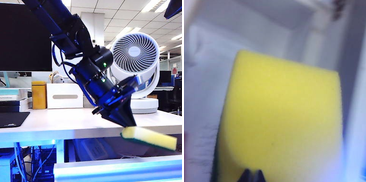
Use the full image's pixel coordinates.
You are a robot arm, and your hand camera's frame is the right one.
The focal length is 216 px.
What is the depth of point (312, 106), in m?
0.121
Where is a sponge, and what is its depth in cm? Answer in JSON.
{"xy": [279, 124], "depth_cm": 11.0}
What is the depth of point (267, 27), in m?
0.297
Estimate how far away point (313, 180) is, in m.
0.102
